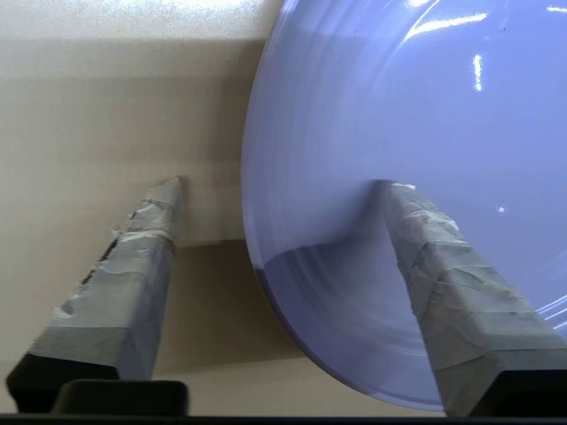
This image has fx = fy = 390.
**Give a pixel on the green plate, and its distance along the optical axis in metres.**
I can't tell, because I don't see any green plate.

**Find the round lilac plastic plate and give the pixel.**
column 435, row 147

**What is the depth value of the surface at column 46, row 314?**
0.132 m

